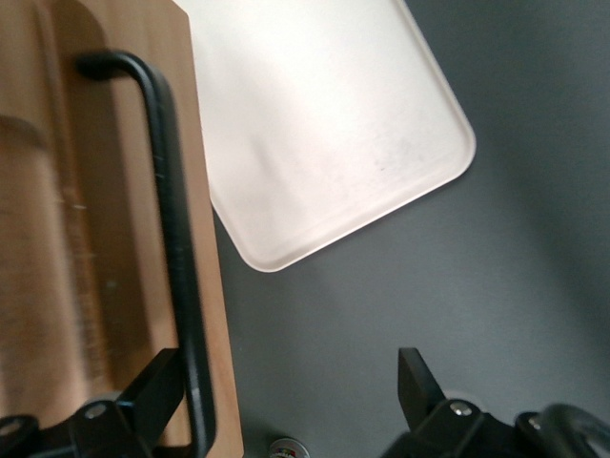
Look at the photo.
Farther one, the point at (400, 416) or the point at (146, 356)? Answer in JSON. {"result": "point at (400, 416)"}
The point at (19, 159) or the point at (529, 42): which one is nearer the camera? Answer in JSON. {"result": "point at (19, 159)"}
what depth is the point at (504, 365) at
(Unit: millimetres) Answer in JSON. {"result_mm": 392}
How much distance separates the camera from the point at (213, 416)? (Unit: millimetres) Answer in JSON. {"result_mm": 142}
